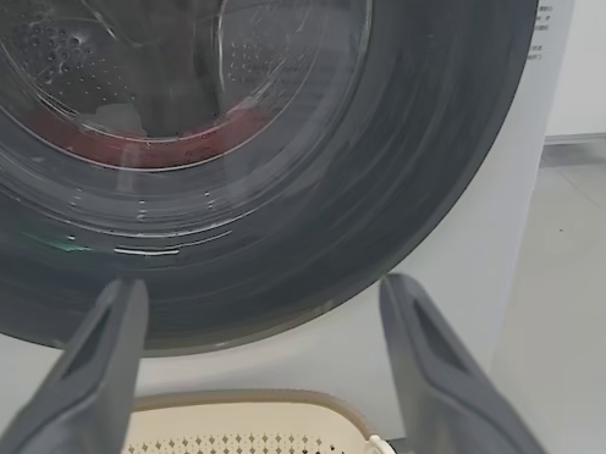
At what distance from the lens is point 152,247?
433 millimetres

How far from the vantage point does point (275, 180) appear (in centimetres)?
42.6

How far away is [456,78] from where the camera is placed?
38.0 centimetres

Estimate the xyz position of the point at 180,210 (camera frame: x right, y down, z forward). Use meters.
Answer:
(-0.092, -0.012, 0.440)

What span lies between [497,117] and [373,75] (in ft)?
0.27

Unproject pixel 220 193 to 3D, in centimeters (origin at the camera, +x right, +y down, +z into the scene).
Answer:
(-6.2, -2.5, 44.0)

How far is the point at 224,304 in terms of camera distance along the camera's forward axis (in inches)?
17.19

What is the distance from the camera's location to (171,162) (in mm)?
439

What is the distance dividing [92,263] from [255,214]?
125mm

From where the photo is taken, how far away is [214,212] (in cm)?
43.4

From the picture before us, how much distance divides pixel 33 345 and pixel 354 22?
354 millimetres

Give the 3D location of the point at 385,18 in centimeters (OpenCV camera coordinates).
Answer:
(5.1, -13.0, 37.8)

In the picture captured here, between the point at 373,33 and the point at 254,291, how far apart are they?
7.68 inches

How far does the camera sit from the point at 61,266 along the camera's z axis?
420mm

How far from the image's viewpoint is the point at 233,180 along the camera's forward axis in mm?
439

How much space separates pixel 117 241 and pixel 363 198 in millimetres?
181

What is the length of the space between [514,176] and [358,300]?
0.16 m

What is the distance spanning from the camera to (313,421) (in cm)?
51.6
